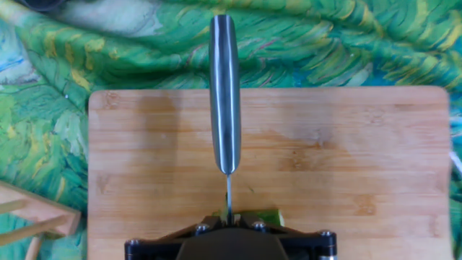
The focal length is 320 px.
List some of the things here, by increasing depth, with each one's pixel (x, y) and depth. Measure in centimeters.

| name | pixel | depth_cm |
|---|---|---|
| wooden cutting board | [369, 166] | 30.3 |
| green patterned cloth | [51, 63] | 30.9 |

